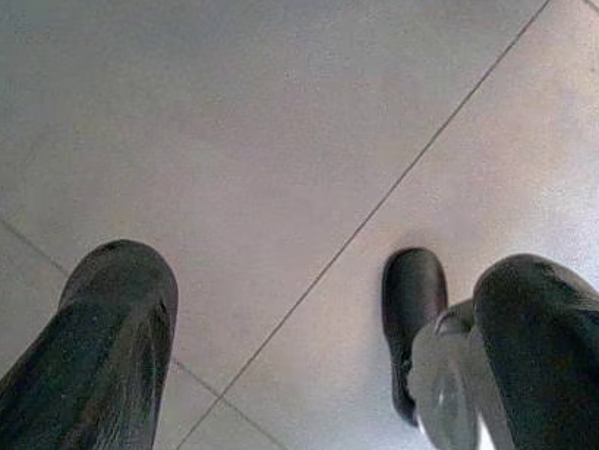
Q: Is the surface at (47, 271) out past 100 cm from the camera?
A: no
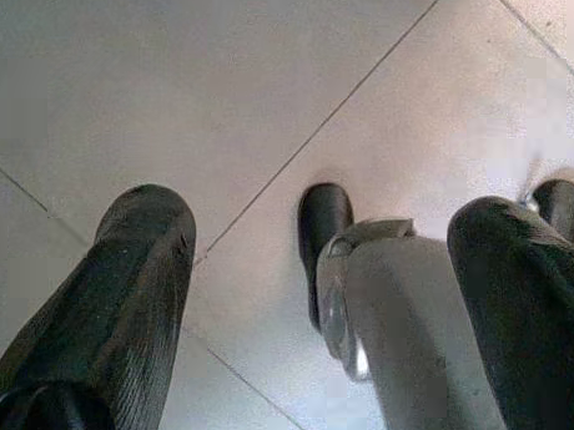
Q: Is the surface at (397, 77) out past 130 cm from the camera?
A: no
